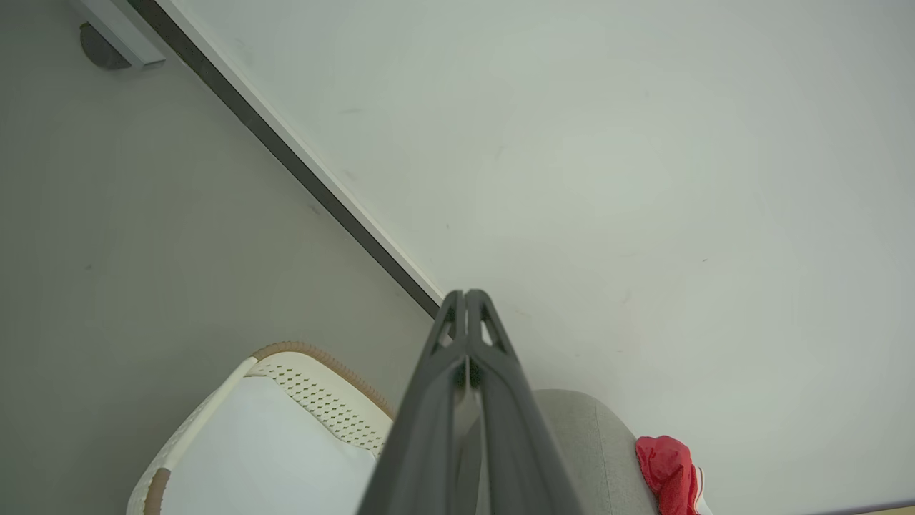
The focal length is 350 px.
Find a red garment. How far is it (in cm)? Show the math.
Position in the image: (668, 471)
Endpoints: (646, 482), (695, 468)
Size in the image = sqrt((695 - 646)^2 + (482 - 468)^2) = 51 px
Real size ≈ 8.3 cm
Distance = focal length * real size / size in the image = 350 * 8.3 / 51 = 57.0 cm
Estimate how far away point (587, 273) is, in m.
0.755
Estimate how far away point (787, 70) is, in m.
0.490
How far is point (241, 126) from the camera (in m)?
0.649
